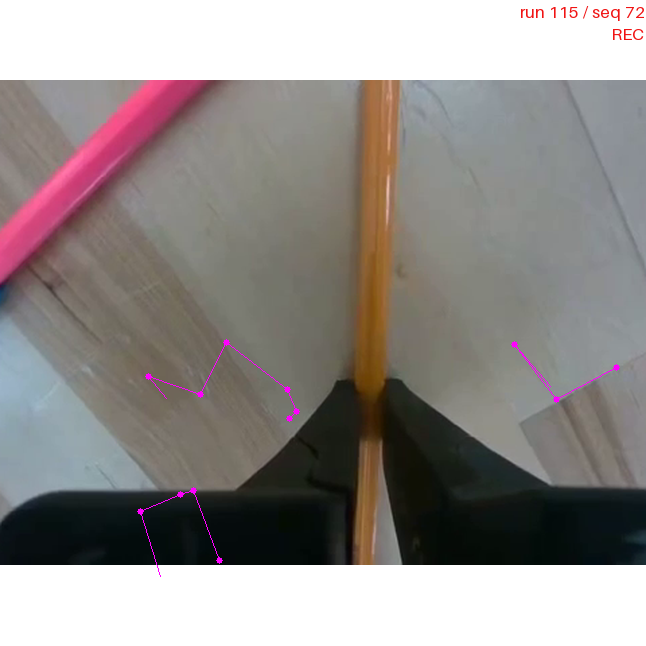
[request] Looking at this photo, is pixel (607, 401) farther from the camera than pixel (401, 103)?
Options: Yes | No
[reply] Yes
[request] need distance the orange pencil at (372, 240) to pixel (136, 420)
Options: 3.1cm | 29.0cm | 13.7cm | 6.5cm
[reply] 6.5cm
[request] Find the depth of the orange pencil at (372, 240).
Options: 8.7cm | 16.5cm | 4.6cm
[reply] 8.7cm
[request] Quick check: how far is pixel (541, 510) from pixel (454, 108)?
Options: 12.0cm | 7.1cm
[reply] 7.1cm
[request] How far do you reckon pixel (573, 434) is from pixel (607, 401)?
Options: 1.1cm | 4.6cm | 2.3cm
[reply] 1.1cm
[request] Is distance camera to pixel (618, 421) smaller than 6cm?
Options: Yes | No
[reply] No
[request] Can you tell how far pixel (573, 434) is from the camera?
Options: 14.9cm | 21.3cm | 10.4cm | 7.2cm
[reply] 10.4cm
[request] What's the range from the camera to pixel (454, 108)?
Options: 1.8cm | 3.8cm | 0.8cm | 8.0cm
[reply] 8.0cm
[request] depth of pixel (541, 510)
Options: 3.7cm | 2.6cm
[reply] 3.7cm
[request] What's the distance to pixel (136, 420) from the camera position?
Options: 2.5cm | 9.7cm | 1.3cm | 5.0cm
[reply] 9.7cm
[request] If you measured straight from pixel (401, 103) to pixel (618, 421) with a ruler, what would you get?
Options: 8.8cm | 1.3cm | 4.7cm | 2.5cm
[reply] 8.8cm
